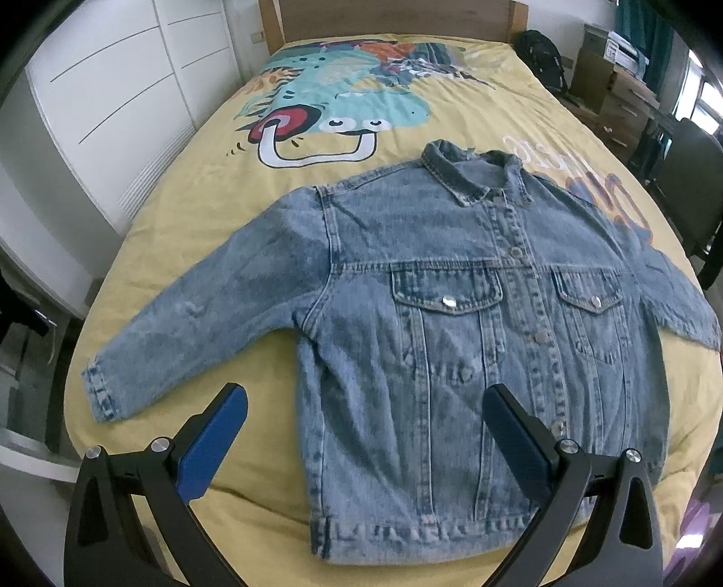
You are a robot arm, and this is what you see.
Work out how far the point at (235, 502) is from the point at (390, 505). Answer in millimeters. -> 161mm
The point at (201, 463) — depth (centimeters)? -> 6.8cm
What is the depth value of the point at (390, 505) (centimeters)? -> 21.6cm
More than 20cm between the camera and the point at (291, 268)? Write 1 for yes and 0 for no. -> 1
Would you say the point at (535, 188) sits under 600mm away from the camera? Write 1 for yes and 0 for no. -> 1
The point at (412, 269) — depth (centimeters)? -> 32.3cm
